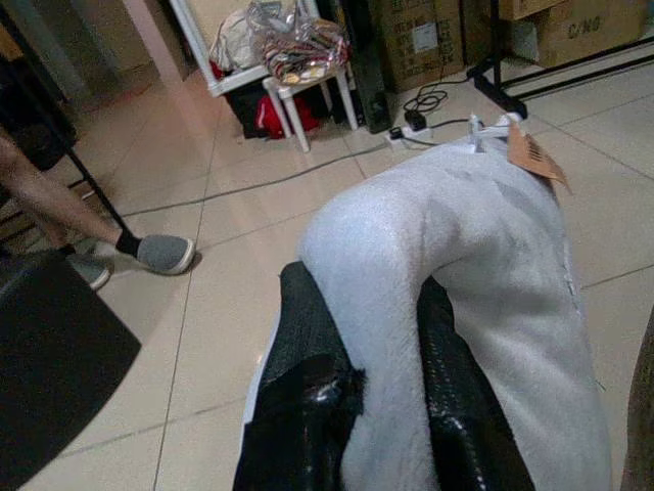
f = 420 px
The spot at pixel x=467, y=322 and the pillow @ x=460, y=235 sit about 2.8 cm from each other.
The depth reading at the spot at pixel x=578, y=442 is 11.2 cm.
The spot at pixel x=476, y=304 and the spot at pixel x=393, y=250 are 5.5 cm apart.
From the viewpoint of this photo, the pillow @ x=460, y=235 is 9.1 cm away.
